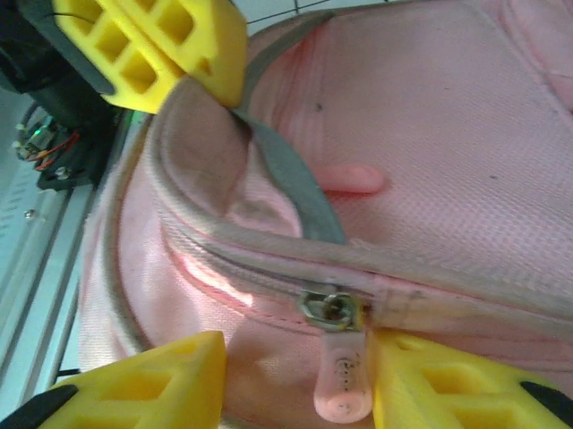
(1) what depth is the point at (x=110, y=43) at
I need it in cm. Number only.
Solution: 12
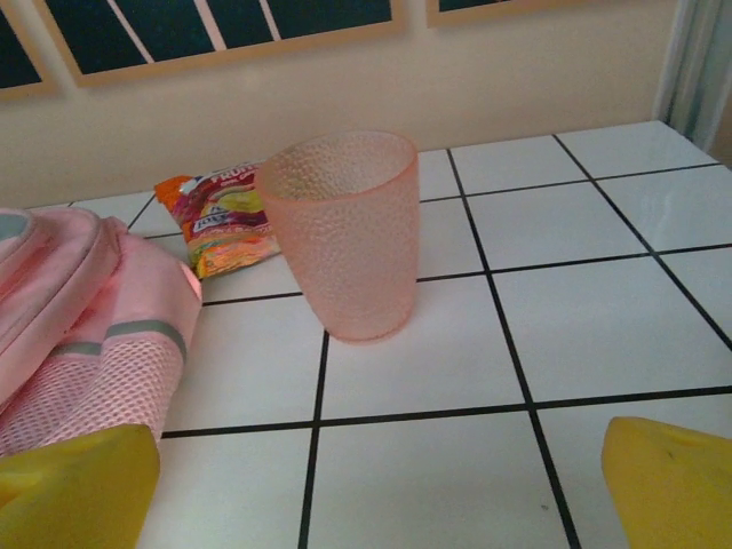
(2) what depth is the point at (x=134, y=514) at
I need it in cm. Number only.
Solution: 9
